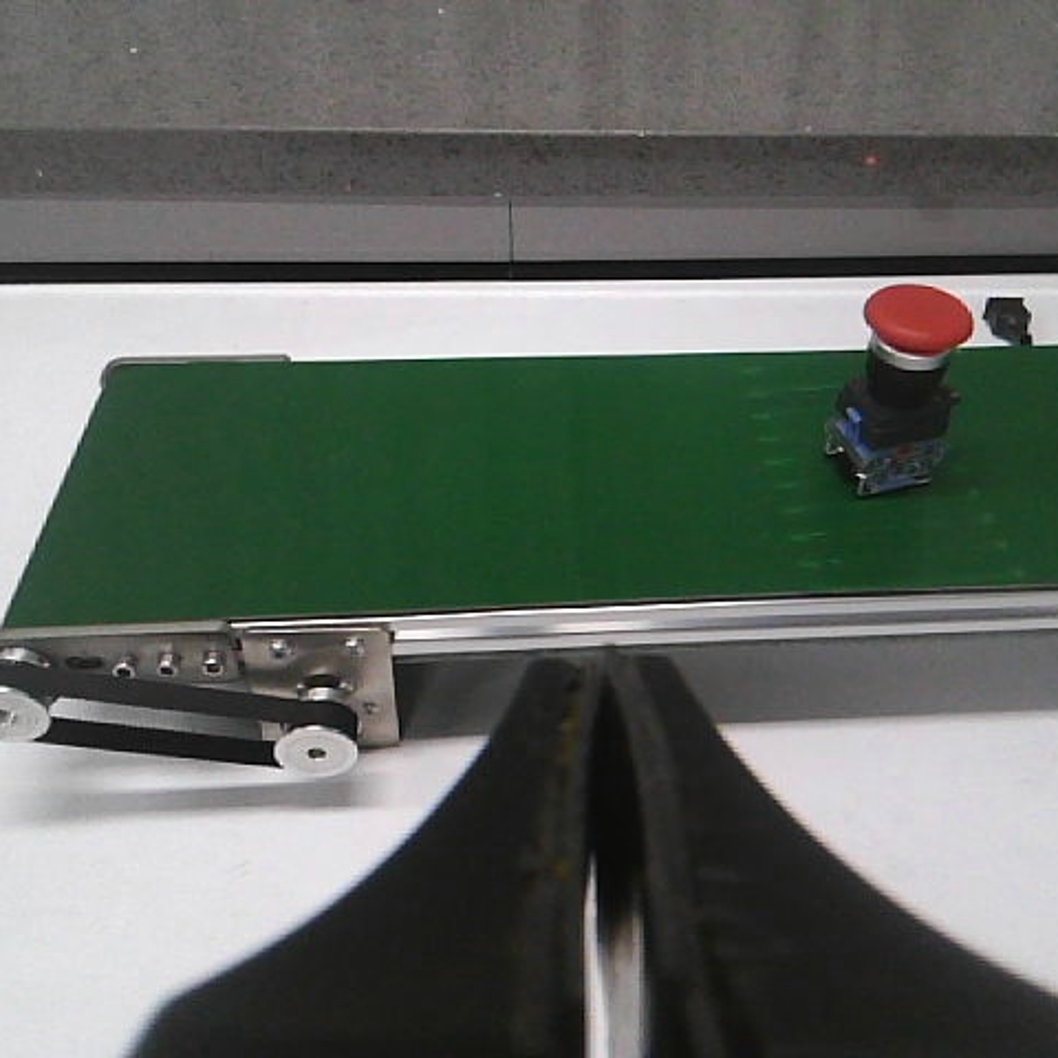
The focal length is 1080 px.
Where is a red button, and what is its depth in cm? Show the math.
Pixel: (913, 318)
Edges: (865, 319), (970, 319)
Size in the image = 970 - 865 = 105 px
Real size ≈ 3.6 cm
Depth = focal length · real size / size in the image = 1080 · 3.6 / 105 = 37.0 cm
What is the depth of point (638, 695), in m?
0.106
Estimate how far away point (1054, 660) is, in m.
0.449
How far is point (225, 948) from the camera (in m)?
0.350
